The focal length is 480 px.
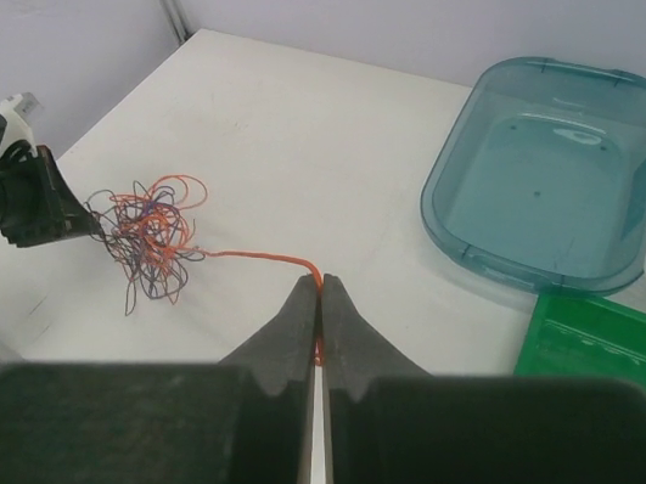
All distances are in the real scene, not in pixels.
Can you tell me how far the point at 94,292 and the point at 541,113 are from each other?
0.711 m

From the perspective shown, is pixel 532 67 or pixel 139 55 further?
pixel 139 55

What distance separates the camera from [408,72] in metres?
0.838

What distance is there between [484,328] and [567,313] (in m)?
0.091

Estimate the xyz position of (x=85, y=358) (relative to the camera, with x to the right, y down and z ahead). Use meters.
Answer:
(-0.305, 0.149, 0.608)

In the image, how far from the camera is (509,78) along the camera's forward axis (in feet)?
2.295

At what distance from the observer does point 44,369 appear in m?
0.034

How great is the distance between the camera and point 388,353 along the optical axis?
0.088m

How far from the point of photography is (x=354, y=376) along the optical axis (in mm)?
74

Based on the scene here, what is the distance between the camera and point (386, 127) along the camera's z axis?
0.769m

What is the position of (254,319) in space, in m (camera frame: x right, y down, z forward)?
(-0.086, 0.097, 0.608)

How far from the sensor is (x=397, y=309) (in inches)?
23.12

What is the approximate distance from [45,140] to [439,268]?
0.764 m

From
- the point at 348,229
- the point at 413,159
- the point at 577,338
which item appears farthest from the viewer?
the point at 413,159

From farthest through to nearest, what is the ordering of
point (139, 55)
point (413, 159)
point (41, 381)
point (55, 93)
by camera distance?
1. point (139, 55)
2. point (55, 93)
3. point (413, 159)
4. point (41, 381)

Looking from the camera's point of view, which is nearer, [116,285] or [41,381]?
[41,381]

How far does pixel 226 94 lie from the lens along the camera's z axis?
876 mm

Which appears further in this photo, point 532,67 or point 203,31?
point 203,31

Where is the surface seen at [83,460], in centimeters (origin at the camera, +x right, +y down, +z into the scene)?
(-1.5, 1.4, 3.0)

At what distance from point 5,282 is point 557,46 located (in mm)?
872

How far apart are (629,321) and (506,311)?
12.5 cm

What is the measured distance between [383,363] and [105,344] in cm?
61.9

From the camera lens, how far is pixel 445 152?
60.6 centimetres
